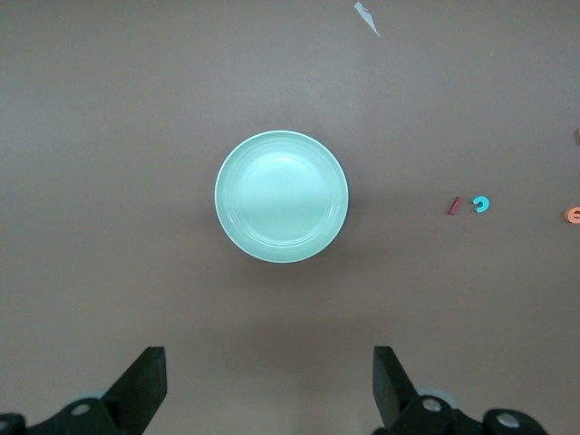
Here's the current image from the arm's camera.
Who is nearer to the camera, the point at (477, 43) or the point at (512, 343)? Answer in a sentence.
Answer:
Of the point at (477, 43) and the point at (512, 343), nearest the camera position is the point at (477, 43).
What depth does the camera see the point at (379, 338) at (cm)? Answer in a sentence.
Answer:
From the viewpoint of this photo, the point at (379, 338) is 58.9 centimetres away.
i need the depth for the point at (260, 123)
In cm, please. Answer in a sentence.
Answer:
The point at (260, 123) lies at roughly 52.2 centimetres from the camera.
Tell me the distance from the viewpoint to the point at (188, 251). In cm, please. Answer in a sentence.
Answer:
The point at (188, 251) appears at a camera distance of 56.8 centimetres.
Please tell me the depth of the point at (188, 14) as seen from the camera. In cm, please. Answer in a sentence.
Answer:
From the viewpoint of this photo, the point at (188, 14) is 49.3 centimetres away.
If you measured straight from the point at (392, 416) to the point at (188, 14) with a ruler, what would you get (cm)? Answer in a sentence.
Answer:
Measured point to point, the point at (392, 416) and the point at (188, 14) are 55.0 centimetres apart.
